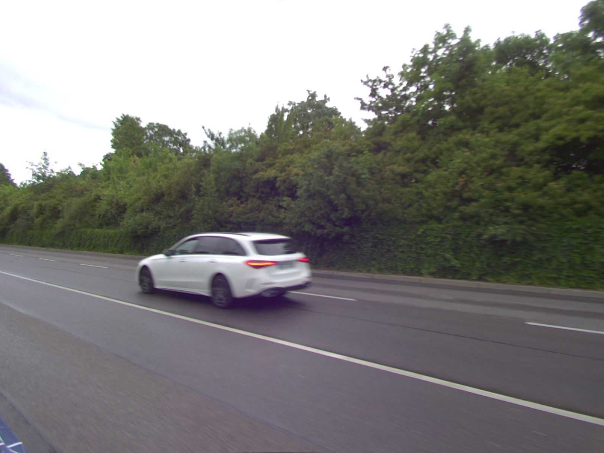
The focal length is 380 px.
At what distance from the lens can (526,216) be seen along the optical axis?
972cm

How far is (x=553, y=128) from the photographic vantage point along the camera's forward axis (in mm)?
9949

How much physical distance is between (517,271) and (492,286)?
2.37ft

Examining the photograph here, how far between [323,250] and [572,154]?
799cm

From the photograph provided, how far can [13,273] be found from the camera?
13452mm

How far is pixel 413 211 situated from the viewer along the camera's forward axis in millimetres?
11621

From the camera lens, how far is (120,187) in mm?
26171

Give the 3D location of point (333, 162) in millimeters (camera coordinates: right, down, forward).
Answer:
(1115, -2200, 13309)

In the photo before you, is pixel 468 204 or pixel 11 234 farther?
pixel 11 234

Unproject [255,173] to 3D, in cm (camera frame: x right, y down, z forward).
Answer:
(-221, -243, 1760)

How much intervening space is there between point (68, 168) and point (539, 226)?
45.2 meters

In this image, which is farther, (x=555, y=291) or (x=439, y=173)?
(x=439, y=173)

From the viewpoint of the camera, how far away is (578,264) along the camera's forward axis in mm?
8875

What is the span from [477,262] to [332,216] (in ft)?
15.2

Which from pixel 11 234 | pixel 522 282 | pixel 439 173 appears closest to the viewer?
pixel 522 282

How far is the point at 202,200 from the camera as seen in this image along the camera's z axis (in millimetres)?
17313

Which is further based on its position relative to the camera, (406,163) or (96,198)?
(96,198)

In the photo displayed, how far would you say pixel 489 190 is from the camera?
32.7 feet

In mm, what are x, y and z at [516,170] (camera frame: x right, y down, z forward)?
(5750, -1481, 10449)

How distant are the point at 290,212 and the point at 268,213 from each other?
92 centimetres

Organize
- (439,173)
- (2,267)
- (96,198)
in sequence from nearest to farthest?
(439,173) < (2,267) < (96,198)

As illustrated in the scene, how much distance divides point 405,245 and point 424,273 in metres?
1.00

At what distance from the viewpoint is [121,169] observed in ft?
101
